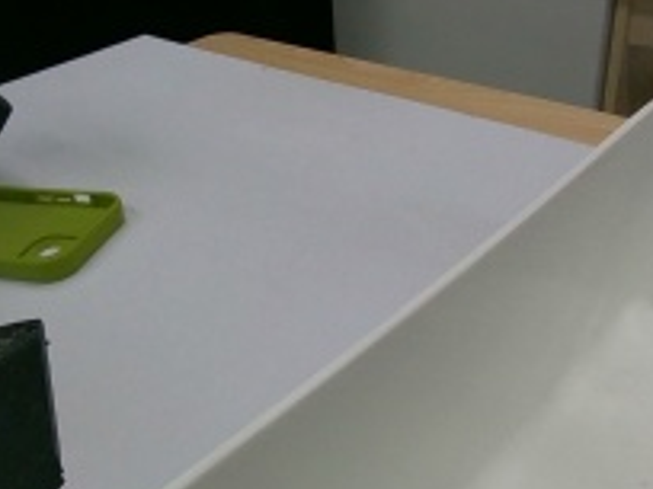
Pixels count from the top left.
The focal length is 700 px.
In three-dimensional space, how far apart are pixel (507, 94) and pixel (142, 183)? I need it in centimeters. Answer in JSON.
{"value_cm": 29.4}
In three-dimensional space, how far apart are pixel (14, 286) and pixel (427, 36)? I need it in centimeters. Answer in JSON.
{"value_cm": 150.6}
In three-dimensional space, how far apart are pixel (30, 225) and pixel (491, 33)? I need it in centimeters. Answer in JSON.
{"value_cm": 138.7}
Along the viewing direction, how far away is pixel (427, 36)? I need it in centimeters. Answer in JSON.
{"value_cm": 171.5}
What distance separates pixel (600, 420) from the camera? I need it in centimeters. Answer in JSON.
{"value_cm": 24.4}
